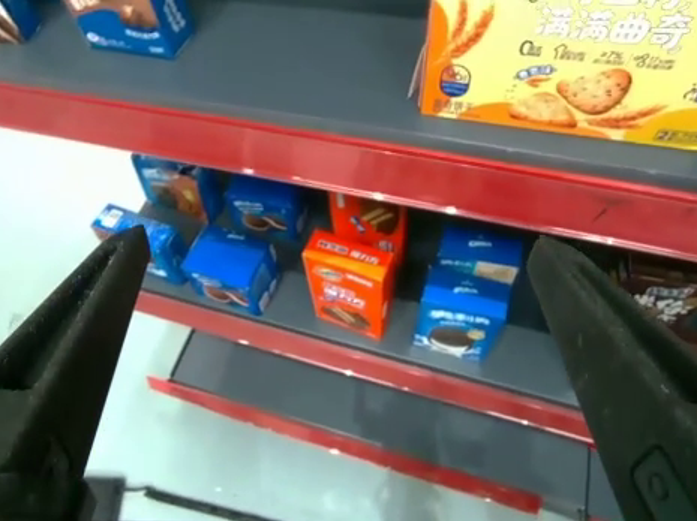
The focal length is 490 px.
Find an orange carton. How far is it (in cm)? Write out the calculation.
Pixel: (367, 219)
Endpoints: (332, 222), (405, 237)
Size in the image = √((405 - 332)² + (237 - 222)²) = 75 px
Actual size ≈ 10.5 cm
Distance = focal length × actual size / size in the image = 490 × 10.5 / 75 = 68.6 cm
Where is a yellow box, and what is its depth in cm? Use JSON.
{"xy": [621, 69], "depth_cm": 26.3}
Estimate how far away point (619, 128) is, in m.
0.294
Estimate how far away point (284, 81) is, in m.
0.363
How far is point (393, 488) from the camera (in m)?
1.055
